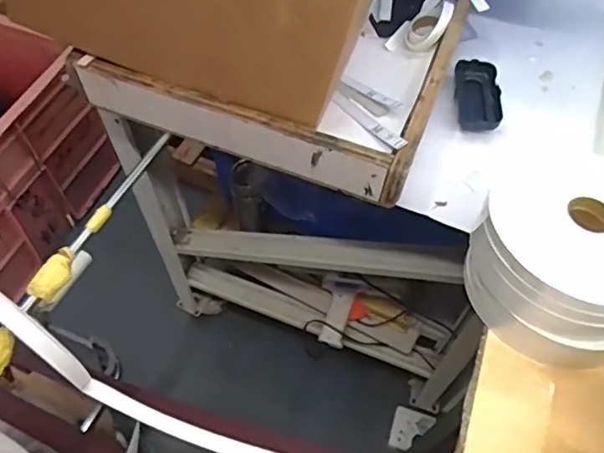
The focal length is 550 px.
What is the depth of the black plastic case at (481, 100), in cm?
68.5
